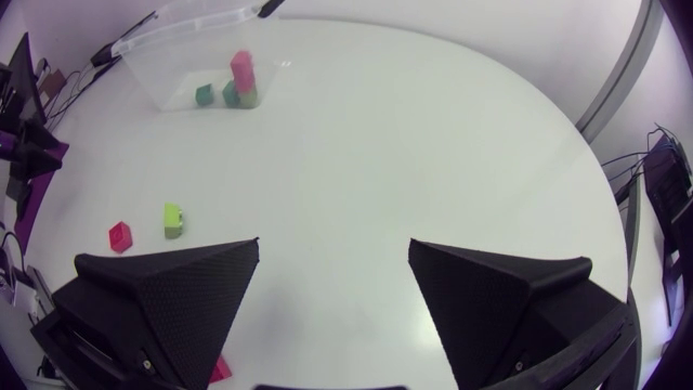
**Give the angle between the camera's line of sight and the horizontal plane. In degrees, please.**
61

